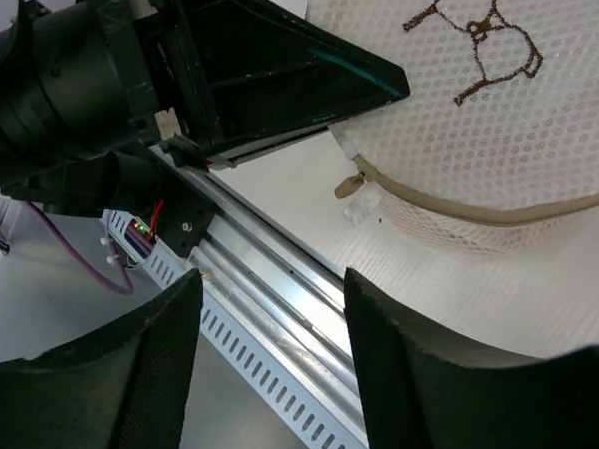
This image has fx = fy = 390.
<question>If the hand keeps moving straight where it points, how far until the fingertips are level with the dark line drawing?</question>
<answer>8 centimeters</answer>
<question>can u tell if the dark line drawing is left or right of gripper</question>
<answer>Right</answer>
